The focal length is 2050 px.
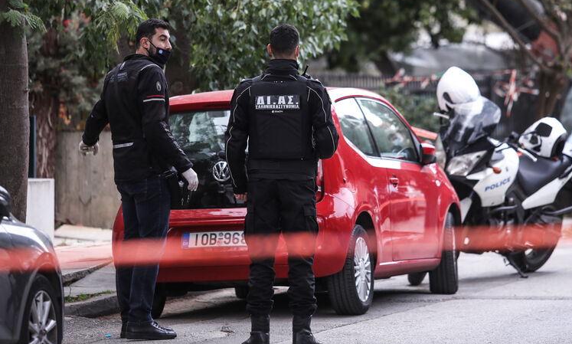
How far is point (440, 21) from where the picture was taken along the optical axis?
5806cm

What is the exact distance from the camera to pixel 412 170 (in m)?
17.4

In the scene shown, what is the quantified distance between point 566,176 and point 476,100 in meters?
1.67

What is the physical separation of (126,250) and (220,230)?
48.5 inches

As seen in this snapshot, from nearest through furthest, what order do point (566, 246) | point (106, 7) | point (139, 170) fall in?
point (139, 170) < point (106, 7) < point (566, 246)

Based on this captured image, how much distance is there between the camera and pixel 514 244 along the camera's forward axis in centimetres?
2116

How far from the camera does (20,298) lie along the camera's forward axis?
9564 millimetres

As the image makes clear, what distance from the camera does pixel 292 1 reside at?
20.3 m

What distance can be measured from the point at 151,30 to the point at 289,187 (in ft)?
6.33

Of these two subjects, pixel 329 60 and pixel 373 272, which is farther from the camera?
pixel 329 60

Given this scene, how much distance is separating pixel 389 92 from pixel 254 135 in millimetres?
28322

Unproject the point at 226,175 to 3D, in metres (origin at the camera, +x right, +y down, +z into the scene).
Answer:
(-0.42, 0.03, 14.57)

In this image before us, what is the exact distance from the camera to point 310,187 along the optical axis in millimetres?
12203

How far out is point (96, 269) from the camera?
63.8 ft

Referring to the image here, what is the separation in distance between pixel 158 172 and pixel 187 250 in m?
1.55

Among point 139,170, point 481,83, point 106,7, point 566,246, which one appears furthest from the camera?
point 481,83

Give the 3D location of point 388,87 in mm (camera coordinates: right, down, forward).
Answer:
(2141, -1758, 42858)

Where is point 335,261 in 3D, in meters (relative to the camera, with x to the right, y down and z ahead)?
(0.35, 0.63, 14.46)

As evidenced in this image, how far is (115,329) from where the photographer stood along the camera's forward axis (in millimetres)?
14706

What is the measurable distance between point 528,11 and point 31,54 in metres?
15.4

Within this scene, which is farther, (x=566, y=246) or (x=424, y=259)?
(x=566, y=246)

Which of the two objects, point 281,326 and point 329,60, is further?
point 329,60

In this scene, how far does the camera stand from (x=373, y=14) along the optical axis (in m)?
60.1
